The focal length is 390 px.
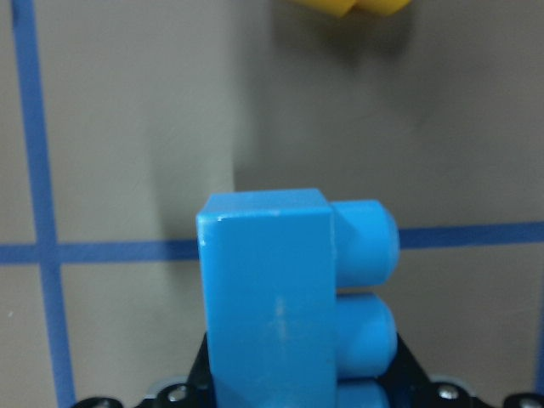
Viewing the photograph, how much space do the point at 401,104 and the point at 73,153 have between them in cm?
14.2

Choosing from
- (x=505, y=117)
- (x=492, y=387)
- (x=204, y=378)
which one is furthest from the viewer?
(x=492, y=387)

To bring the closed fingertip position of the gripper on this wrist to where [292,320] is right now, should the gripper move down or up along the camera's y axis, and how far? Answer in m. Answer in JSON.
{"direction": "up", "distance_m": 0.022}

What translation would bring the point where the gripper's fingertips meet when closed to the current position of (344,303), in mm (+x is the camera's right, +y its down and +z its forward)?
(12, -23, -23)

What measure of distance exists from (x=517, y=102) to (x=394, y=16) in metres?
0.06

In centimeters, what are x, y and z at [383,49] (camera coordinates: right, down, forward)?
(4.5, -6.5, 16.3)

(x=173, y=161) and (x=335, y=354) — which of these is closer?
(x=335, y=354)

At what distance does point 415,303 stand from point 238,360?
94 millimetres

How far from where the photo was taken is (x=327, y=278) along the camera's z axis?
0.12 m

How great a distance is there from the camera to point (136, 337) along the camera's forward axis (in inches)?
7.16

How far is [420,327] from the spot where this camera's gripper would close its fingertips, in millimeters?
59

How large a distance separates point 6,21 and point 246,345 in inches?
6.23

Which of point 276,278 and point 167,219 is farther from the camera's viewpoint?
point 167,219

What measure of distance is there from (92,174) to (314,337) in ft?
0.38

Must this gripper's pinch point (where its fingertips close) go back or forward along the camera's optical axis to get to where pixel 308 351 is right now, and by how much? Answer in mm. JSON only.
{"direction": "back", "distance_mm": 37}

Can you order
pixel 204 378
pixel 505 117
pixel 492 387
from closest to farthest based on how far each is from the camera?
1. pixel 204 378
2. pixel 505 117
3. pixel 492 387

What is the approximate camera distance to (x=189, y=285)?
0.18 meters

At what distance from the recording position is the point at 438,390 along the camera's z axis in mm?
108

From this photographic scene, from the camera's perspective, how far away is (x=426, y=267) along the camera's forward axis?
0.18 metres

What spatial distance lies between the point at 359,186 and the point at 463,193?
4.5 cm

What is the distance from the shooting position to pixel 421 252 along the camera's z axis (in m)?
0.18

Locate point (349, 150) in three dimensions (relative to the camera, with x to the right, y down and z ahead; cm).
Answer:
(3.3, -2.4, 17.0)

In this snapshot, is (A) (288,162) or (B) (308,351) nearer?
(B) (308,351)

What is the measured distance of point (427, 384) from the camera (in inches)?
4.41

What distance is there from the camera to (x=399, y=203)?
0.17 m

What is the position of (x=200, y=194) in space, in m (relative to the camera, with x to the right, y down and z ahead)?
(-0.032, -0.005, 0.173)

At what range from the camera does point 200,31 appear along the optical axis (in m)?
0.16
